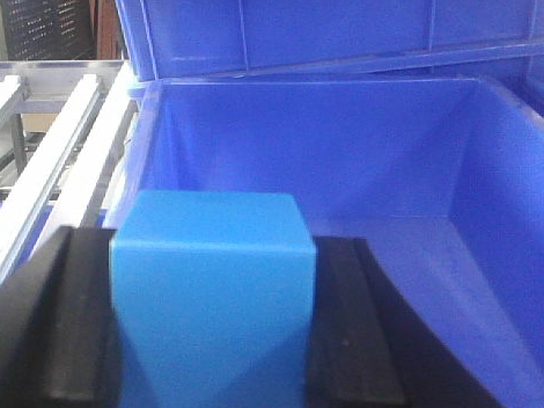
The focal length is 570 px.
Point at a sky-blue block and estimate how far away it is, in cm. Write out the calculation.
Pixel: (213, 268)
Edge pixels: (116, 308), (311, 311)
Size in pixels = sqrt((311 - 116)^2 + (311 - 308)^2) = 195 px
Physical size: about 3.3 cm
Depth = focal length * physical size / size in pixels = 570 * 3.3 / 195 = 9.6 cm
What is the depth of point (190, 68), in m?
0.611
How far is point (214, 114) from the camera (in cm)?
59.2
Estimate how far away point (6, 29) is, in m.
2.188
